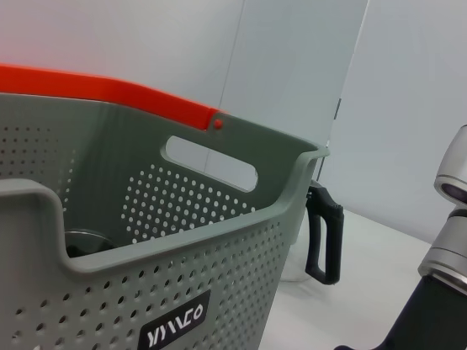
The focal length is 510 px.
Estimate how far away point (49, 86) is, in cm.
46.2
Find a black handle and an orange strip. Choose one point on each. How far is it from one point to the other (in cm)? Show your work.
Black handle: pixel (320, 204), depth ~ 58.3 cm
Orange strip: pixel (2, 78), depth ~ 42.5 cm
Gap across the image ~ 31.0 cm
Depth gap = 58.3 - 42.5 = 15.8 cm
Total distance = sqrt(gap across the image**2 + depth gap**2) = sqrt(31.0**2 + 15.8**2) = 34.8 cm
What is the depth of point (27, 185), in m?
0.170
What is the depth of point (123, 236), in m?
0.523
